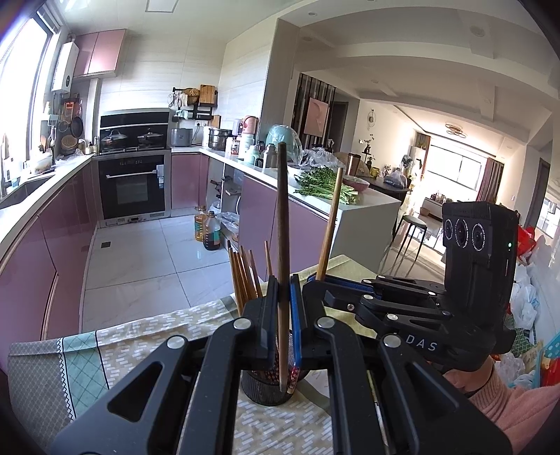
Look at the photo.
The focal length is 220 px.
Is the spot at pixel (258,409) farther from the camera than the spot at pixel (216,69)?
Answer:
No.
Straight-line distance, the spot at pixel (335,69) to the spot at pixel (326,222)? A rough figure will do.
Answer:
3.4 meters.
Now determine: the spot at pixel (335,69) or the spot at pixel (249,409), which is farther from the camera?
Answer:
The spot at pixel (335,69).
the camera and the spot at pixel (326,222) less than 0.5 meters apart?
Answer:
No.
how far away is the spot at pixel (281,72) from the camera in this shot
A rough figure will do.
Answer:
1.6 meters.
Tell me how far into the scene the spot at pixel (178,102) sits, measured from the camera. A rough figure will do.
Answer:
2.1 meters.
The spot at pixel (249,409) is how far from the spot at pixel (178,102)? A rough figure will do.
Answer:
2.9 meters.
